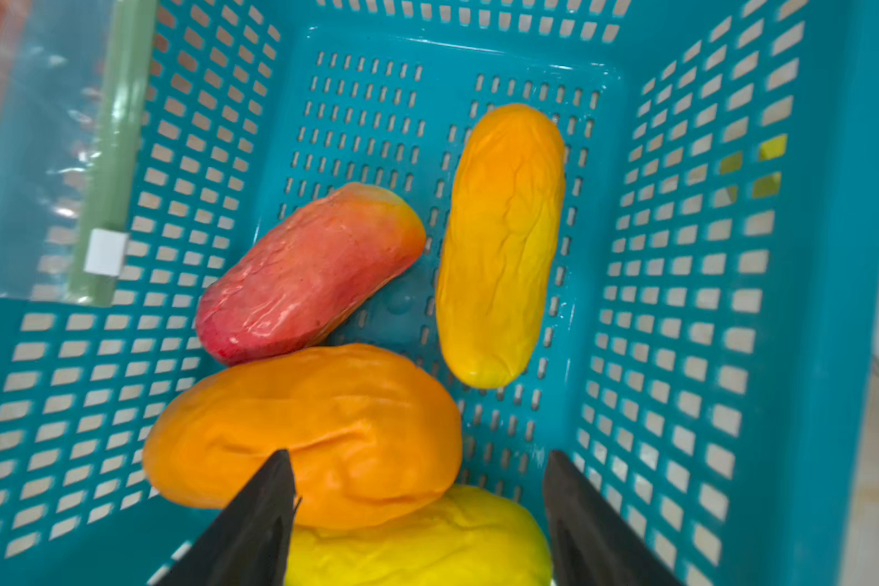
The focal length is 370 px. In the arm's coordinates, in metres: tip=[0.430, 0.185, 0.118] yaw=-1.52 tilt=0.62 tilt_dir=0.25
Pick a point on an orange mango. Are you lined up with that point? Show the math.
Orange mango: at (307, 436)
Where the gripper would land, going straight down: (445, 422)
Gap right in the image: about -0.049 m
Gap up in the image: about -0.003 m
Image right, in the arm's axes = (cos(yaw), sin(yaw)) = (cos(-1.52), sin(-1.52)) = (0.051, -0.999)
Image up, in the arm's axes = (-sin(yaw), cos(yaw)) = (0.999, 0.051)
Move = gap right * image right + gap up * image up = -0.049 * (0.051, -0.999) + (-0.003) * (0.999, 0.051) = (-0.005, 0.049) m
New position = tip + move = (0.430, 0.185) + (-0.005, 0.049) = (0.425, 0.234) m
Length of the move = sqrt((-0.005)^2 + 0.049^2) = 0.049 m
Lined up (within 0.02 m)? 0.049 >= 0.02, so no
